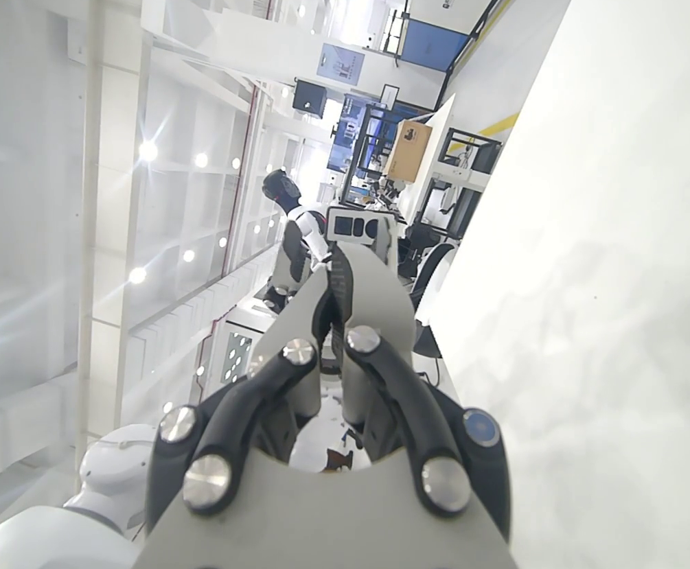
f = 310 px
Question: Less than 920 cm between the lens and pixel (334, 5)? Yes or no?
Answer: Yes

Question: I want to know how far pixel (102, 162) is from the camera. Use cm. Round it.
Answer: Roughly 295 cm

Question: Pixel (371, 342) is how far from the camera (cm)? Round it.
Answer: Roughly 9 cm

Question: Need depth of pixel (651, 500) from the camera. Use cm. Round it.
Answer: Roughly 17 cm

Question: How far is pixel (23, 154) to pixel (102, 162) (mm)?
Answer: Roughly 528 mm

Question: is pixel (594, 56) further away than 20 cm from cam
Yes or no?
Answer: Yes

